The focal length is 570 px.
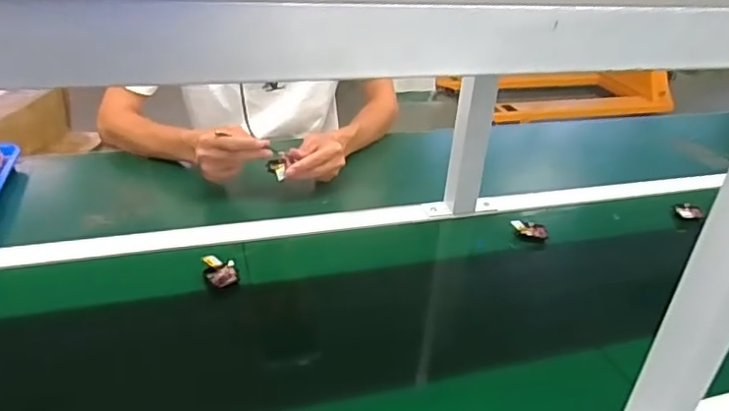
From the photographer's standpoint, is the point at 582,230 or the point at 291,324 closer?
the point at 582,230

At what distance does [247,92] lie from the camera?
105.7 cm

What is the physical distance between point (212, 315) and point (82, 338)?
0.211m

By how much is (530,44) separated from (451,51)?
4.9 cm

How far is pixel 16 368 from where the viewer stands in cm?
66.6

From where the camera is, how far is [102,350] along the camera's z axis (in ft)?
2.354

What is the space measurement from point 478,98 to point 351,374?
0.569 m

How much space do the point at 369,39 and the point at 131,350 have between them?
0.610 meters

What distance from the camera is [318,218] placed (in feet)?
2.966

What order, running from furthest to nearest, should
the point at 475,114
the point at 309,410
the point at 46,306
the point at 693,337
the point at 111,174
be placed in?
the point at 111,174, the point at 475,114, the point at 46,306, the point at 309,410, the point at 693,337

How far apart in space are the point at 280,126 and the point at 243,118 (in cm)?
7.1

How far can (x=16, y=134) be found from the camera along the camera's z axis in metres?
2.149

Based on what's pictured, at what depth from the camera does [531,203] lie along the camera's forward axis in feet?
2.824

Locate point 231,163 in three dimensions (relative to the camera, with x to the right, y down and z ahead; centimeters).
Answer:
(-20.0, -6.3, 86.2)

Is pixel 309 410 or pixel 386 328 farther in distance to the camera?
pixel 386 328

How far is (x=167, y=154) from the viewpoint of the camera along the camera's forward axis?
94.1 centimetres

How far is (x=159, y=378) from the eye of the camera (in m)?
0.784

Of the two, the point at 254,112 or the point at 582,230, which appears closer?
the point at 582,230

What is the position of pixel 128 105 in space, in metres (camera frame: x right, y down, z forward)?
(-0.409, -0.173, 0.995)

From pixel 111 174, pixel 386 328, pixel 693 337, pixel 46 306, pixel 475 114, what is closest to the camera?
pixel 693 337

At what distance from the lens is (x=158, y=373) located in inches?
30.83

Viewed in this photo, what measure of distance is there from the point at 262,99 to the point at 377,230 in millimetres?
339

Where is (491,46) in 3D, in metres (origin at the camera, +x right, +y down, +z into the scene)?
(0.071, -0.089, 0.317)
